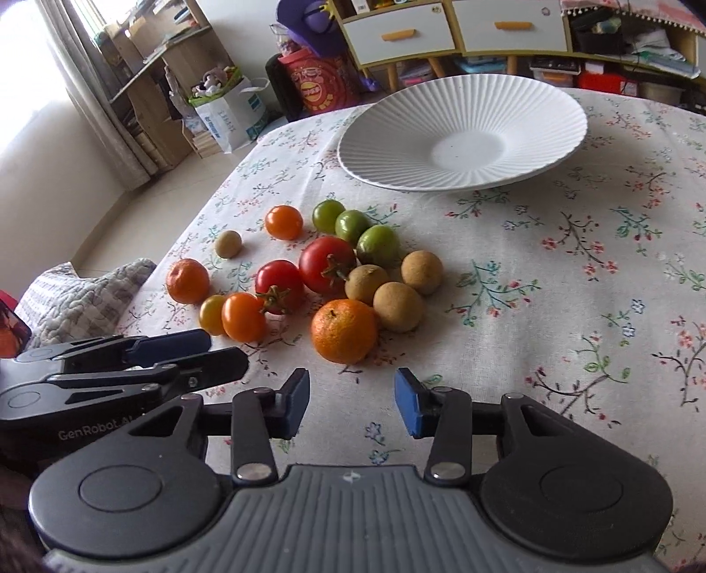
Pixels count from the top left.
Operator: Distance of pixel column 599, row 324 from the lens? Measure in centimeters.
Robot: 14.0
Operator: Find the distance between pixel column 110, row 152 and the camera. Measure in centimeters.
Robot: 158.8
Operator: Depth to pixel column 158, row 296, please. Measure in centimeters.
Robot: 32.0
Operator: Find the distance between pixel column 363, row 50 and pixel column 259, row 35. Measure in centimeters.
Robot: 68.5
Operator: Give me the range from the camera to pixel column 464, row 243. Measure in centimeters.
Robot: 20.4
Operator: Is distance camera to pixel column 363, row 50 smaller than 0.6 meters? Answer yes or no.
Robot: No.
